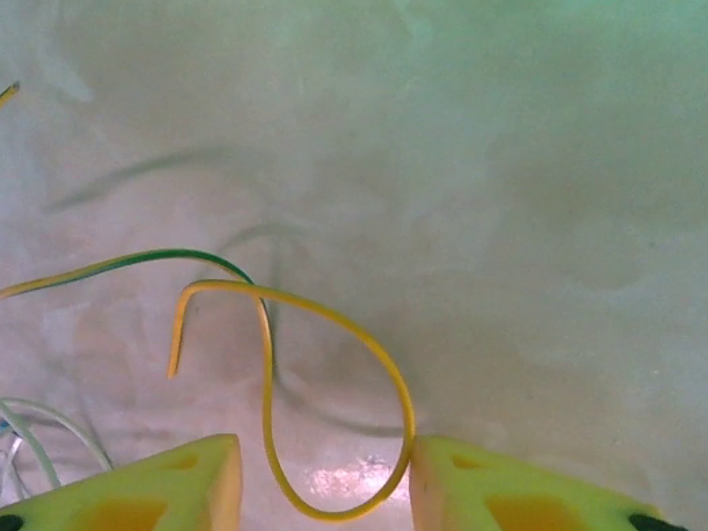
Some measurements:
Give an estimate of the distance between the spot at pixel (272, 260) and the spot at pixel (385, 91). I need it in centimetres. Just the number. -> 3.9
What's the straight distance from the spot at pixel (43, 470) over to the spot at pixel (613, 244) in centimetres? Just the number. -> 15.0
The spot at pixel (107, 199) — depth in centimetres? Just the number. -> 12.1
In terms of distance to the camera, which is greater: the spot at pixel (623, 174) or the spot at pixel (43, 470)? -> spot at pixel (43, 470)
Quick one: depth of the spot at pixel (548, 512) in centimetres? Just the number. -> 7.3
